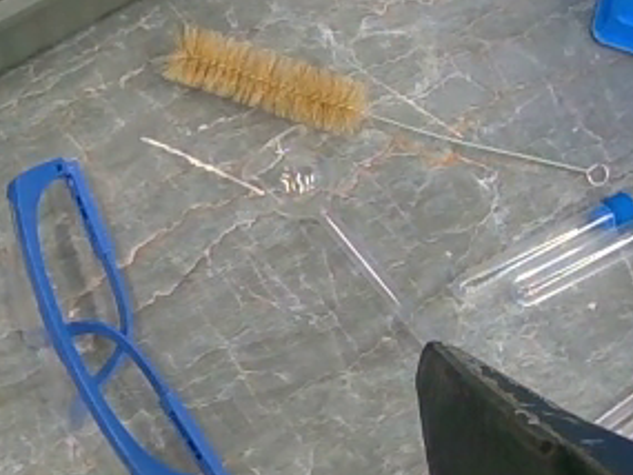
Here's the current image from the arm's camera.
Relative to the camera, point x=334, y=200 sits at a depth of 39.0 centimeters.
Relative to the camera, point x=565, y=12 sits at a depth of 43.9 centimeters.
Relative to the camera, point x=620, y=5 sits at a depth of 41.1 centimeters.
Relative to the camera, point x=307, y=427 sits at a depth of 35.4 centimeters.
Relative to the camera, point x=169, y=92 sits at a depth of 40.0 centimeters.
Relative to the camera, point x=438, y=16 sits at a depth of 43.1 centimeters.
